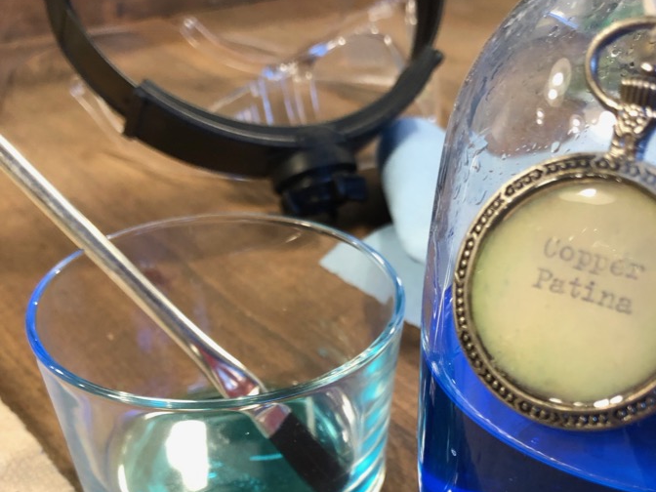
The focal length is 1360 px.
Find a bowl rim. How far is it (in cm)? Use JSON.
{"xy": [222, 401], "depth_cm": 25.2}
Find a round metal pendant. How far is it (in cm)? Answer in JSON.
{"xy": [589, 292], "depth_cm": 19.1}
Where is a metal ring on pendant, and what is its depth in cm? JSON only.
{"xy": [653, 23], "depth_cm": 18.9}
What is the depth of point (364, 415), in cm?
28.9
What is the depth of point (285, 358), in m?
0.346
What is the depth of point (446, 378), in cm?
23.1
